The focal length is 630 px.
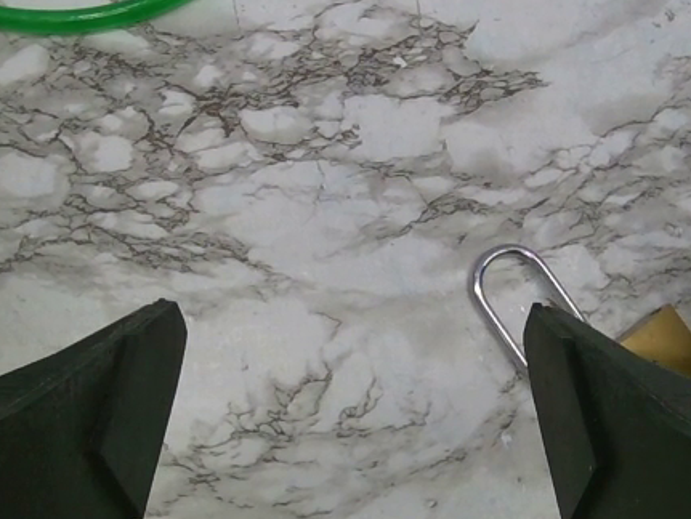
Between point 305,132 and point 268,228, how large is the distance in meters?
0.060

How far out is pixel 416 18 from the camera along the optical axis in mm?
378

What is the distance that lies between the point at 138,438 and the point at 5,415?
4.4 centimetres

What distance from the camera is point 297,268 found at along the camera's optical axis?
34.4cm

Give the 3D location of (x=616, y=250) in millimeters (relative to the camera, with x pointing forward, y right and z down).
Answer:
(360, 159, -5)

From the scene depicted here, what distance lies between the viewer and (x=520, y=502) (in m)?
0.330

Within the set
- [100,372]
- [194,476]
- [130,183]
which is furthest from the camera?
[130,183]

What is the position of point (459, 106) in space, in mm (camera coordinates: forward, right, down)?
(369, 68, -91)

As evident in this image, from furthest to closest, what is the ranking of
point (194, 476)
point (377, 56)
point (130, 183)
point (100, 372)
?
point (377, 56) → point (130, 183) → point (194, 476) → point (100, 372)

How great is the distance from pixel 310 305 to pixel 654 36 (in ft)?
0.919

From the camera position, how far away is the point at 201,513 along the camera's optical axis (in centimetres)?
31.9

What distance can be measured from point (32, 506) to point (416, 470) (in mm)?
265

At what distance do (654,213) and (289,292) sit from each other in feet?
0.727

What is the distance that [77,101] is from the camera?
1.158 ft

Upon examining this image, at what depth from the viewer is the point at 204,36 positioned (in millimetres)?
366

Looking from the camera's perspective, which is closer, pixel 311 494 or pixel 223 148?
pixel 311 494

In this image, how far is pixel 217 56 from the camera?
1.194 ft

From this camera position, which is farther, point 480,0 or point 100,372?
point 480,0

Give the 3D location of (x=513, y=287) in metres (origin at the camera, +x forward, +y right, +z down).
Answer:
(0.351, 0.095, 0.016)

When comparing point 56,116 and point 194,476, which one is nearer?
point 194,476

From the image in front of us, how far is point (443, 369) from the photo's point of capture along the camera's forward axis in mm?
340

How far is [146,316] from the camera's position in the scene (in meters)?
0.133

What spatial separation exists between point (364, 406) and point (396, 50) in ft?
0.681
